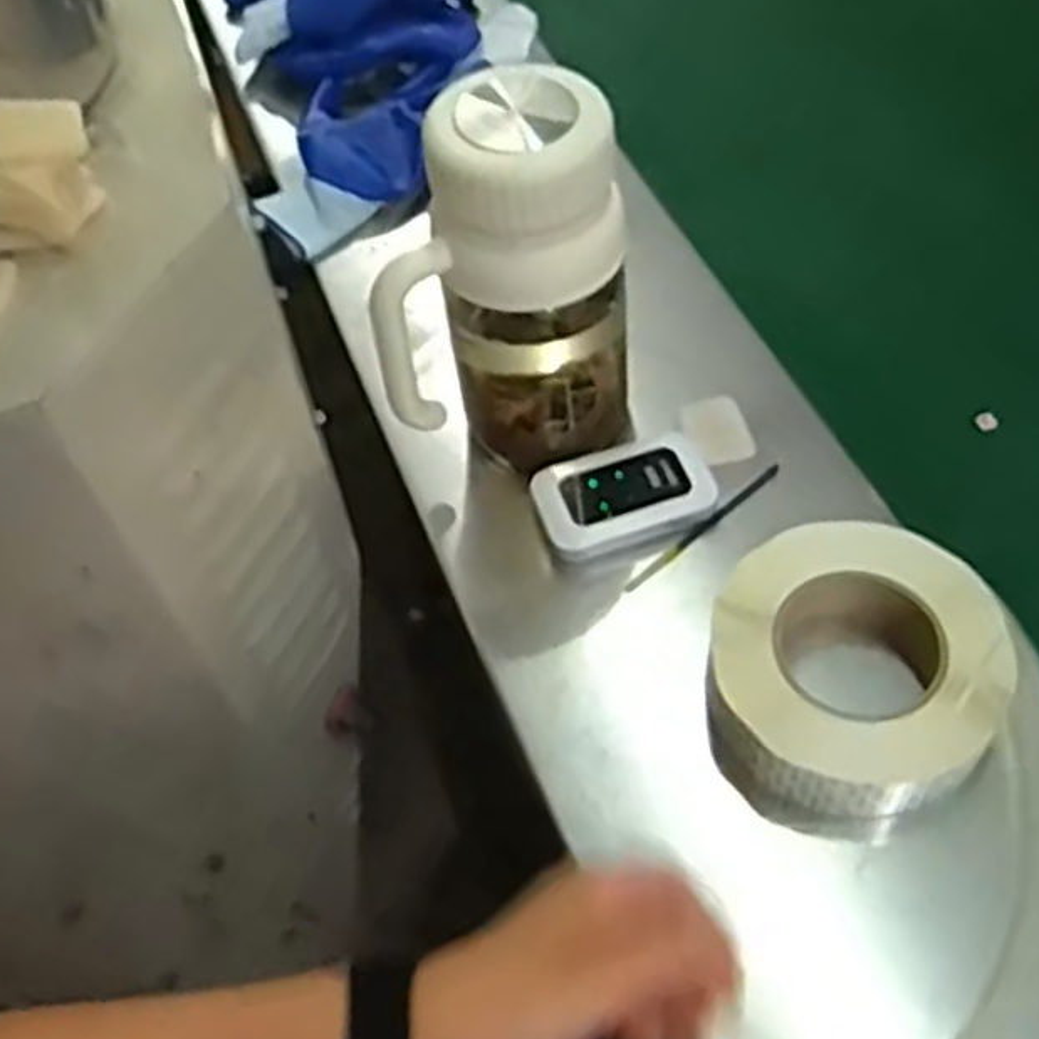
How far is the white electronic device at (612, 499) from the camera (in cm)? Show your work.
Edges: (539, 526), (714, 476)
True size ≈ 10.1 cm
Size in the image = √((714 − 539)² + (526 − 476)²) = 182 px
Focal length ≈ 1130 px
Distance from the camera = focal length × true size / size in the image = 1130 × 10.1 / 182 = 62.7 cm
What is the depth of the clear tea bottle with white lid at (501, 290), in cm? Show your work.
Edges: (512, 66), (525, 480)
True size ≈ 21.6 cm
Size in the image = √((525 − 512)² + (480 − 66)²) = 414 px
Distance from the camera = focal length × true size / size in the image = 1130 × 21.6 / 414 = 59.0 cm
